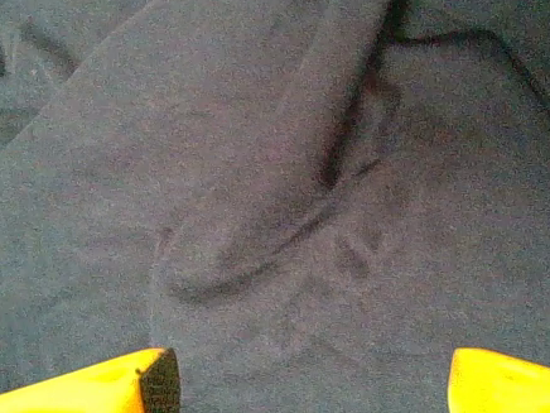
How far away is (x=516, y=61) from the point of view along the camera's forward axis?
5.50 inches

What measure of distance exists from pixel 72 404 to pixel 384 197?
0.378 feet

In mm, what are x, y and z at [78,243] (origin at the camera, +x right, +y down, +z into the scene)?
(-102, 19, 266)

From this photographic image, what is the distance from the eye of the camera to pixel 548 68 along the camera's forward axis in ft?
0.438

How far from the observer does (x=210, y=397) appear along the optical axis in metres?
0.206

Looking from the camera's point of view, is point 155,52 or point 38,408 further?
point 155,52

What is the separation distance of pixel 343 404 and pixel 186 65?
155 millimetres

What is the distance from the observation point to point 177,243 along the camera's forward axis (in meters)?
0.222

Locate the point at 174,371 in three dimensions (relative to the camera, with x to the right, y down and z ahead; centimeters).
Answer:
(-1.9, 3.1, 9.5)

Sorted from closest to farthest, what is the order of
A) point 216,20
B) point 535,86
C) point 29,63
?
point 535,86 < point 216,20 < point 29,63

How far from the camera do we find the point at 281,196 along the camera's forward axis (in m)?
0.189

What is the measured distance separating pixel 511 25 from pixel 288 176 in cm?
9.1

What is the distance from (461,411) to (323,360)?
0.298ft

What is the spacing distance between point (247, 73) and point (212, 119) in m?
0.025

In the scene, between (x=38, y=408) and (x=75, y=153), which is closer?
(x=38, y=408)

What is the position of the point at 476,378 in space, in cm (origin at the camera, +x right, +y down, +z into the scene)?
(3.2, 2.8, 7.9)

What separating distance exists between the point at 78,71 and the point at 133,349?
5.95 inches

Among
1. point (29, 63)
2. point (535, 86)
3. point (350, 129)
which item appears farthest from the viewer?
point (29, 63)

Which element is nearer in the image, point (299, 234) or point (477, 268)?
point (477, 268)

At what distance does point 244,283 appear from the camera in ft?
0.650

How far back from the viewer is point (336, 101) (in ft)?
0.578

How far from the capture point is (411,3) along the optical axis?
159mm

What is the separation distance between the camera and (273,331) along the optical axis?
0.619 feet
